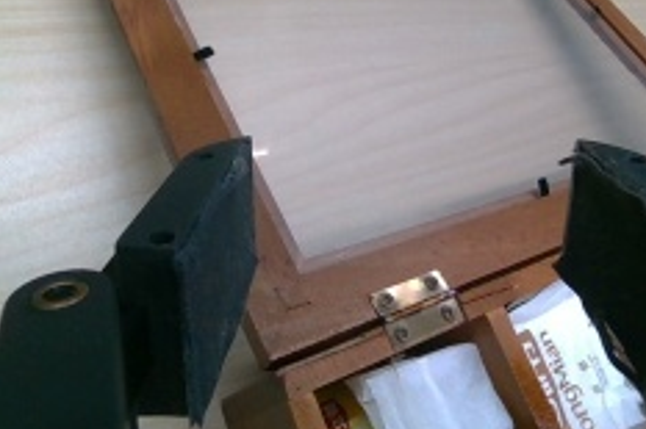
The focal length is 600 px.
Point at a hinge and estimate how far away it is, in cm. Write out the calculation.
Pixel: (417, 308)
Edge pixels: (405, 281), (430, 337)
Size in the image = sqrt((430 - 405)**2 + (337 - 281)**2) = 61 px
Physical size ~ 1.6 cm
Depth = focal length * physical size / size in the image = 600 * 1.6 / 61 = 15.7 cm
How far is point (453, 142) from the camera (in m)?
0.265
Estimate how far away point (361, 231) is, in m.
0.222
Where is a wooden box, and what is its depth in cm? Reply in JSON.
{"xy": [389, 37], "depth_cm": 27.9}
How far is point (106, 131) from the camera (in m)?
0.196
